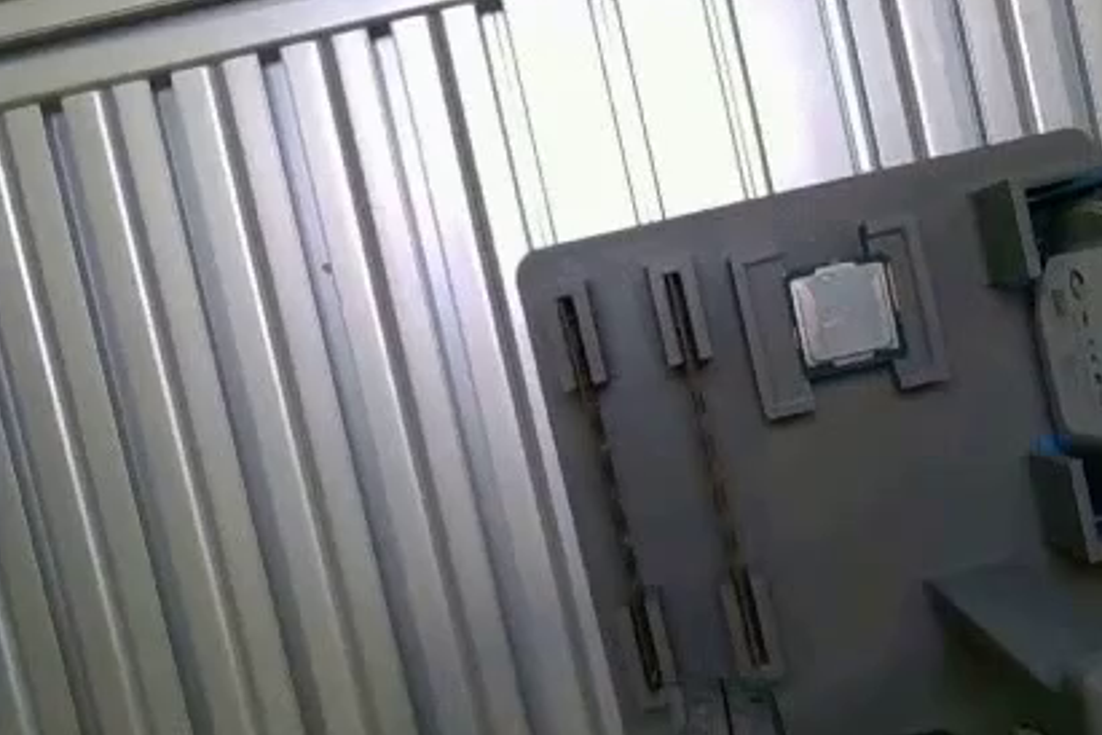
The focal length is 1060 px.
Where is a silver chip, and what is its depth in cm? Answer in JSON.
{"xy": [843, 304], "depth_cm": 35.5}
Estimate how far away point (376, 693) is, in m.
0.38
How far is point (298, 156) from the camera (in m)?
0.37
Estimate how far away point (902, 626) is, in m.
0.37
